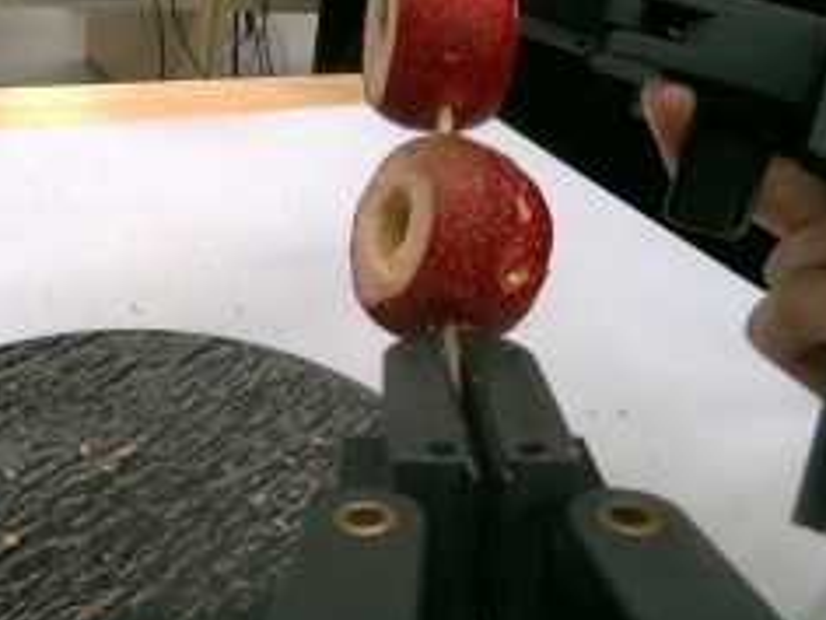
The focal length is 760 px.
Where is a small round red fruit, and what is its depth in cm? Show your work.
Pixel: (453, 232)
Opposite edges: (451, 134), (451, 324)
Apparent span = 324 - 134 = 190 px
Actual span ~ 2.5 cm
Depth = focal length * actual span / apparent span = 760 * 2.5 / 190 = 10.0 cm
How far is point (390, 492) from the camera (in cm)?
7.8
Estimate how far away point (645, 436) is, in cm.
32.0
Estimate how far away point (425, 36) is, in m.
0.101
